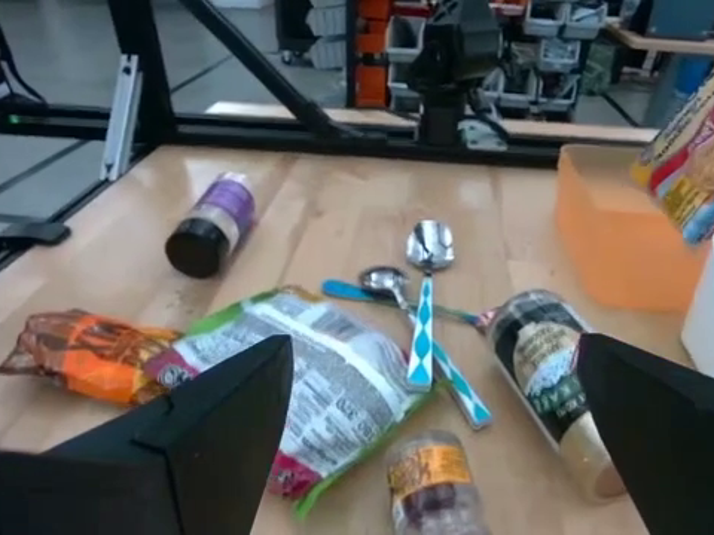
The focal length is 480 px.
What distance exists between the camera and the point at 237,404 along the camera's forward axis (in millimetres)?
78

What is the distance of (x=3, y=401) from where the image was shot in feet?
0.983

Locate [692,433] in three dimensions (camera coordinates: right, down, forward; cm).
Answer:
(5.0, 2.5, 6.8)

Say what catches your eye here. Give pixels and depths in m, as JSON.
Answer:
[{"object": "bin", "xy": [624, 238], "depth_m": 0.329}]

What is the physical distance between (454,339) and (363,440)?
0.392ft

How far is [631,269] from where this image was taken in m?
0.341

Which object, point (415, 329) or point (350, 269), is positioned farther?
point (350, 269)

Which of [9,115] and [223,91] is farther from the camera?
[223,91]

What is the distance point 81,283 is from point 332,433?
10.55 inches

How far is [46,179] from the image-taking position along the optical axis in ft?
8.132

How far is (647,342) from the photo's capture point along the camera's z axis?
1.095ft

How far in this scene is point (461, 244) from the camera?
1.451 feet

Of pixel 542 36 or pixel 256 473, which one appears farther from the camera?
pixel 542 36

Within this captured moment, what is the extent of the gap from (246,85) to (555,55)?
86.72 inches

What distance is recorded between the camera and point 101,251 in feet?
1.422

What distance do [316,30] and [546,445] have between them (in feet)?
8.621

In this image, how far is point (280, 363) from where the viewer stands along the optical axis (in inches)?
3.89

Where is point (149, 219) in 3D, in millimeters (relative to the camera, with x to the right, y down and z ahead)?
(-200, -47, 480)
